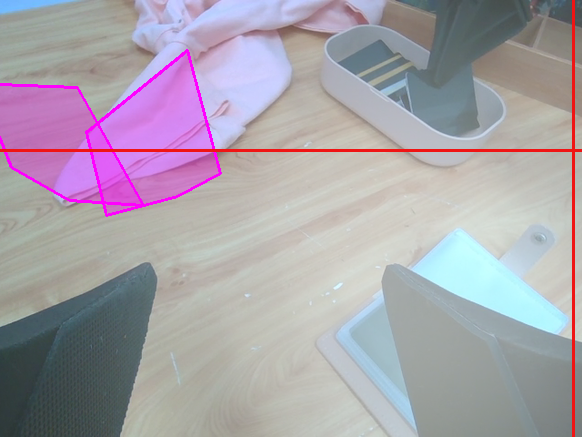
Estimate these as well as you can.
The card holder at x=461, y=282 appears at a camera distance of 29.0 centimeters.
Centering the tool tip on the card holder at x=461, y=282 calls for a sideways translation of 14.0 centimeters to the right.
